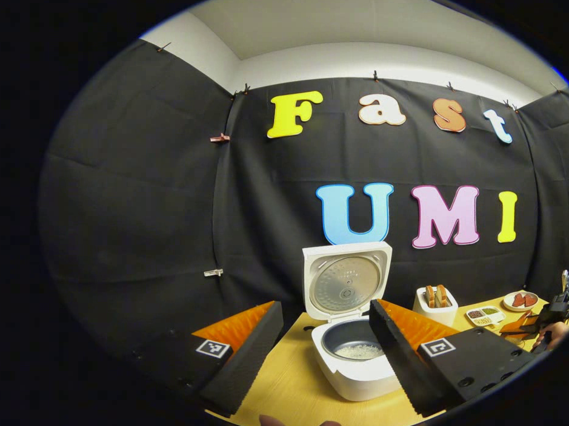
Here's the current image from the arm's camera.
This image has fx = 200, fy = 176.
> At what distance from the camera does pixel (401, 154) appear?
Pixel (401, 154) sits about 27.5 inches away.
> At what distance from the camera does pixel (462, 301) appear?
Pixel (462, 301) sits about 21.0 inches away.
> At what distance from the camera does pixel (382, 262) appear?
Pixel (382, 262) sits about 17.4 inches away.
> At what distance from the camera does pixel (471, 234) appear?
Pixel (471, 234) sits about 21.7 inches away.
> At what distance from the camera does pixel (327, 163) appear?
Pixel (327, 163) sits about 31.7 inches away.
